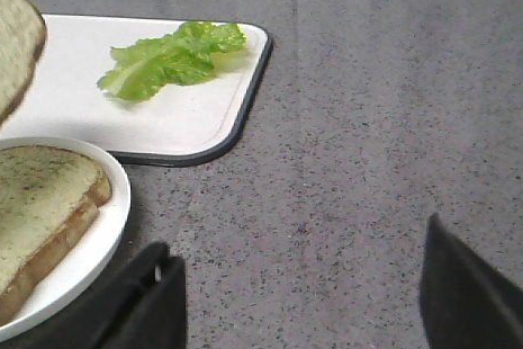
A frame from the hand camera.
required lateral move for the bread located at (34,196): Left
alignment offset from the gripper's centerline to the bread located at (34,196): Left by 17.7 cm; down by 10.5 cm
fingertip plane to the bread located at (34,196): 23.7 cm
